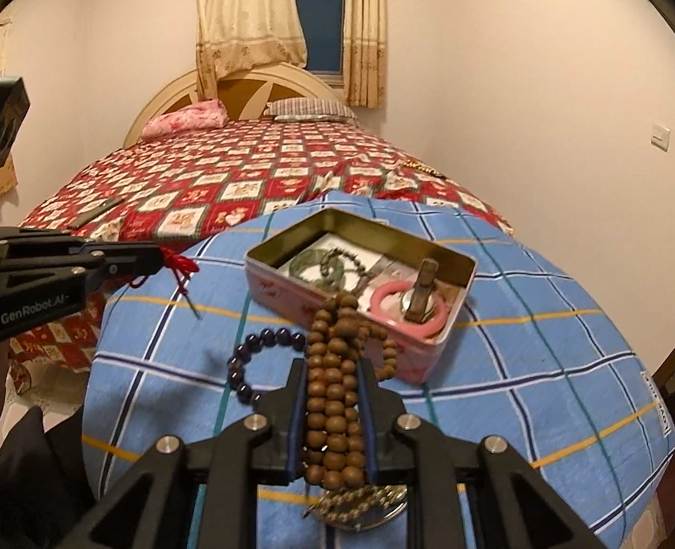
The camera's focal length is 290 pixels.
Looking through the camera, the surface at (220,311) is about 0.26 m away.
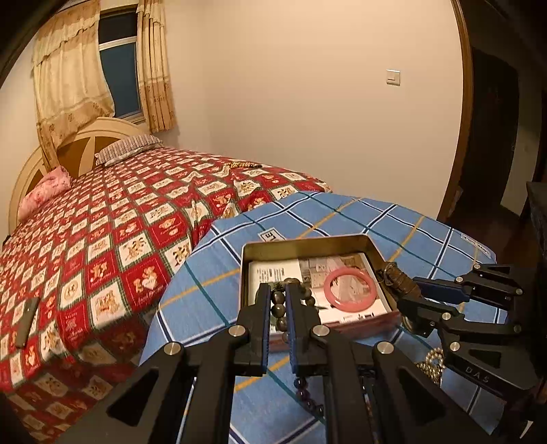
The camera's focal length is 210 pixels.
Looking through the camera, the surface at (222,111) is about 1.84 m away.
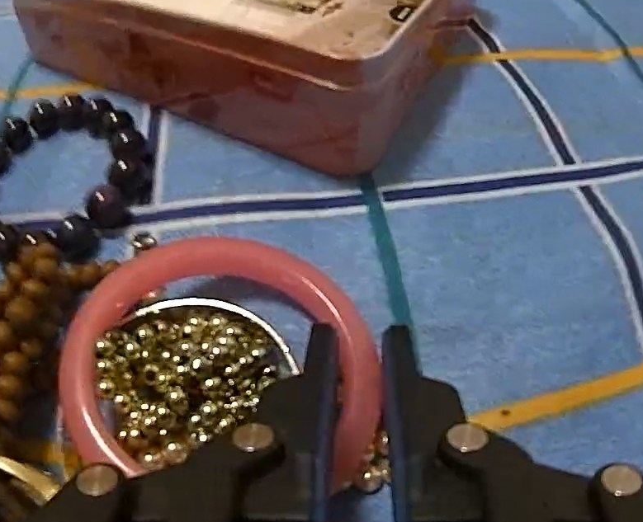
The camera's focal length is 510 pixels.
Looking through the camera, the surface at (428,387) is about 0.09 m away.
